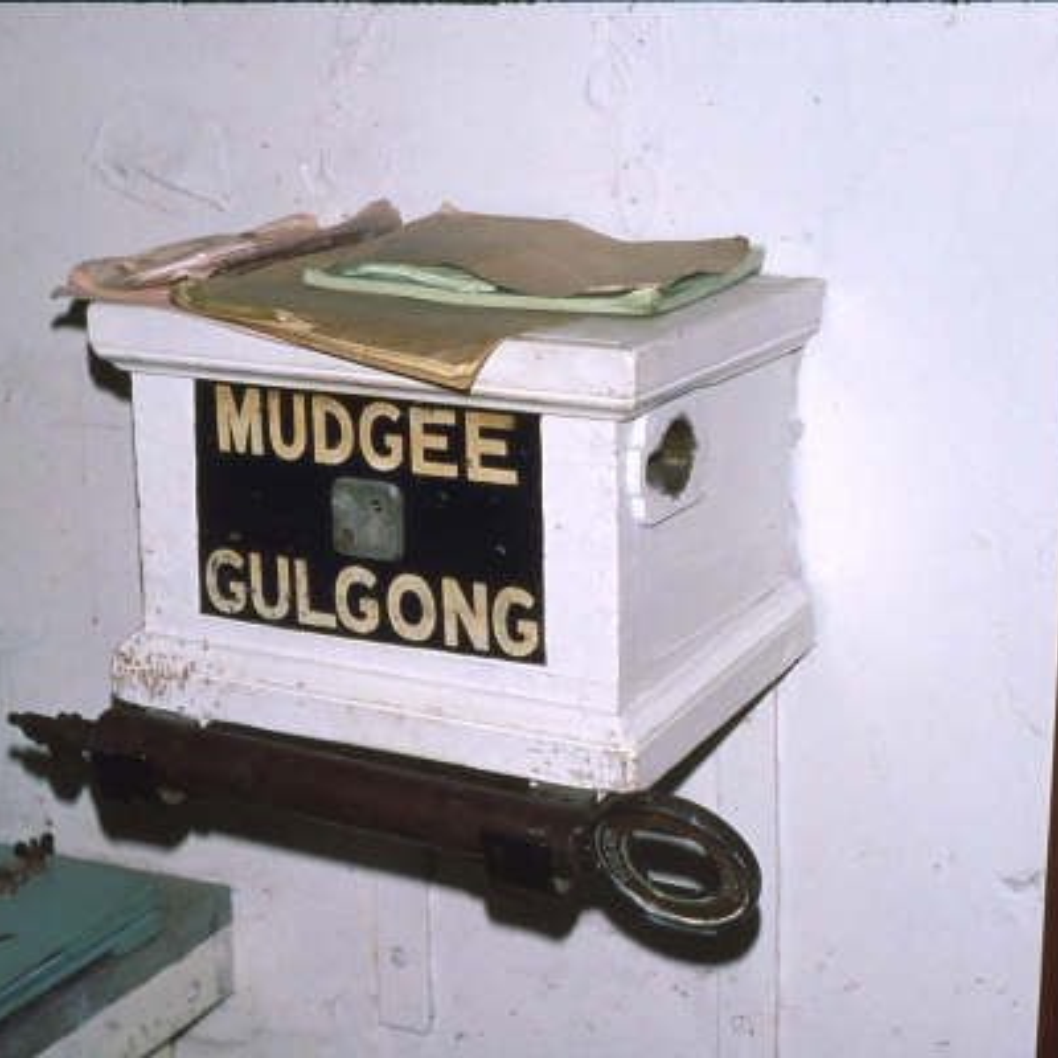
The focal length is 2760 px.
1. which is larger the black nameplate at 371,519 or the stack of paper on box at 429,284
Measured along its longest side, the larger of the black nameplate at 371,519 and the stack of paper on box at 429,284 is the stack of paper on box.
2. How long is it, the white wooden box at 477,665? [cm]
The longest visible dimension of the white wooden box at 477,665 is 42 cm.
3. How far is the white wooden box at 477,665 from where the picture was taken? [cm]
The distance from the camera to the white wooden box at 477,665 comes out to 178 cm.
